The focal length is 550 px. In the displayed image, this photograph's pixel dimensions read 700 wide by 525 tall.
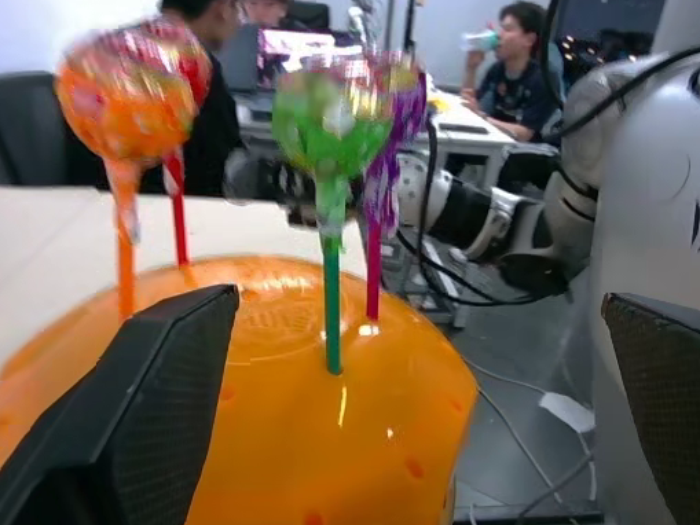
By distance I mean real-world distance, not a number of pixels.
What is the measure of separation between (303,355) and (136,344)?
10.3 centimetres

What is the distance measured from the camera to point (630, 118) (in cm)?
28.4

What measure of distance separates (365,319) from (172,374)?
0.125 m

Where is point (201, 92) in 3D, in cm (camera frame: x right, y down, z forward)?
(-4.8, -5.5, 17.8)

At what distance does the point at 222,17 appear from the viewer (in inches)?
45.28

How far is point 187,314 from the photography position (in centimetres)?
8.1

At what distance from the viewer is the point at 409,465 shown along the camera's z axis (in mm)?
159

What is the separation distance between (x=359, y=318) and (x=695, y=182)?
0.145 metres

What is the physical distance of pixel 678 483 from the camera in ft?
0.245

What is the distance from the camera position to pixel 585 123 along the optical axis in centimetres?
33.5

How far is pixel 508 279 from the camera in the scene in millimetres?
460

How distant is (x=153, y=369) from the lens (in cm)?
6.8

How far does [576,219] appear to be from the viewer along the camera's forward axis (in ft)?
1.258

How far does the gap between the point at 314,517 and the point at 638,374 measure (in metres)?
0.091

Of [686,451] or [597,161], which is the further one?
[597,161]

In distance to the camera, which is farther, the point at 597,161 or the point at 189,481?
the point at 597,161

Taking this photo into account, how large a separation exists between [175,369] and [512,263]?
404mm

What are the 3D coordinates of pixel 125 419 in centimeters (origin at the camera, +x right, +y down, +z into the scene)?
(-2.5, 1.8, 6.1)

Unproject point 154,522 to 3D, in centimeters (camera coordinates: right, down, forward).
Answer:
(-2.4, 3.2, 6.7)

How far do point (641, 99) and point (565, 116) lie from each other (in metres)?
0.072
